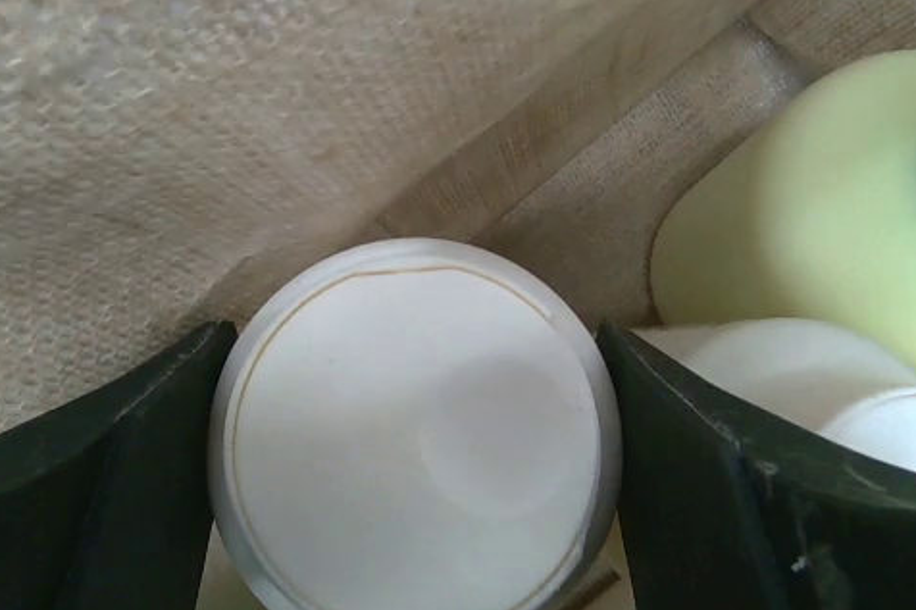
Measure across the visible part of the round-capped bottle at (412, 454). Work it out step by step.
Actual size ≈ 5.7 cm
Opposite edges: (210, 454), (620, 454)
Size in the image = 620 - 210 = 410 px
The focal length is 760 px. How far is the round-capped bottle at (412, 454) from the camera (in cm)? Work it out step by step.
Depth = focal length · actual size / size in the image = 760 · 5.7 / 410 = 10.6 cm
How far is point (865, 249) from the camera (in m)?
0.150
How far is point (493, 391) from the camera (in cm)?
10.4
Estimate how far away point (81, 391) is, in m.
0.118
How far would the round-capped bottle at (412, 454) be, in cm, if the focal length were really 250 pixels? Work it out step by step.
Depth = focal length · actual size / size in the image = 250 · 5.7 / 410 = 3.5 cm
